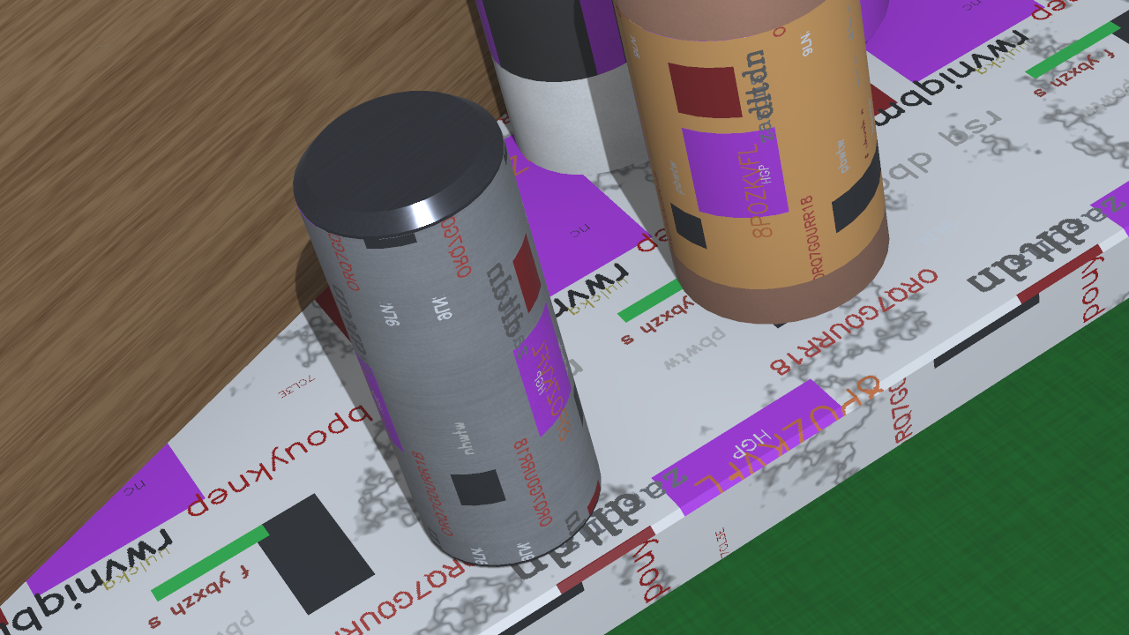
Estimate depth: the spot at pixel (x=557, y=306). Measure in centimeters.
Approx. 63.9 centimeters.
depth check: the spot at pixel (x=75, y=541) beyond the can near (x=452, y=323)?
Yes.
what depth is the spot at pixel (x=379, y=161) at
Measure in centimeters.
Approx. 49.1 centimeters.
